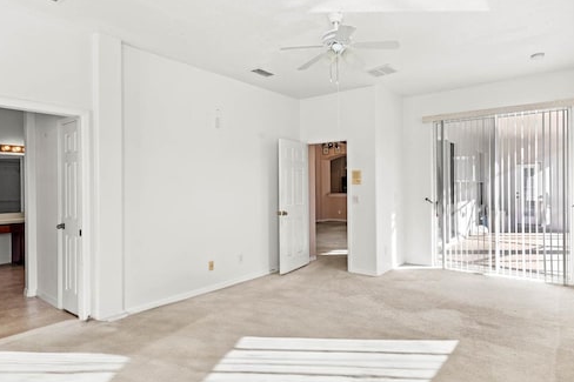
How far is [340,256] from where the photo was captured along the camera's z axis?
23.9 feet

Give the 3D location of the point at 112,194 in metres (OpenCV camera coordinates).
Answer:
(-1.77, 0.03, 4.00)

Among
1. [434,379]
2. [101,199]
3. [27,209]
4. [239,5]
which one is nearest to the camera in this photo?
[434,379]

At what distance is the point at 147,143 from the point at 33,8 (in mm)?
1585

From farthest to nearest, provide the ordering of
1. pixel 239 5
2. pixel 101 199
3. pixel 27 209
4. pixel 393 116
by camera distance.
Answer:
pixel 393 116 > pixel 27 209 > pixel 101 199 > pixel 239 5

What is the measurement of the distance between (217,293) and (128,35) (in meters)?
3.09

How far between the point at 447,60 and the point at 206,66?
9.68 feet

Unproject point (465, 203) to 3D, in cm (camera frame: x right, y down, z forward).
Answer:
(275, 20, 603)

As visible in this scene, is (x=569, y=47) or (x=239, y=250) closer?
(x=569, y=47)

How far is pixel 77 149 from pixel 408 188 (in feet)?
16.1

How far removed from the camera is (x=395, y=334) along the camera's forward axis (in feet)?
11.8

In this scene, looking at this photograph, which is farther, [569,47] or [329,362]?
[569,47]

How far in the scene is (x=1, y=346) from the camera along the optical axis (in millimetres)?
3360

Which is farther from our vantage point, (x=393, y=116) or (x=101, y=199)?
(x=393, y=116)

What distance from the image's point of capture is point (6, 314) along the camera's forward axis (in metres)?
4.15

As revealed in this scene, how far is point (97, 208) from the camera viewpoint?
3902mm

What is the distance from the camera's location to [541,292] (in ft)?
15.8

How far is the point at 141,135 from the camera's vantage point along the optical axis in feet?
14.2

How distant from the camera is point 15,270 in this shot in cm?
614

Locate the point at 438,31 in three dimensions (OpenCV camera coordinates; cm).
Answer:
(148, -156, 379)

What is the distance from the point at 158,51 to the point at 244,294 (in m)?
3.01

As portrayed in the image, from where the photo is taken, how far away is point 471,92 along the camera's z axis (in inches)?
231

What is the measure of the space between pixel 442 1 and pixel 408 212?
395 centimetres
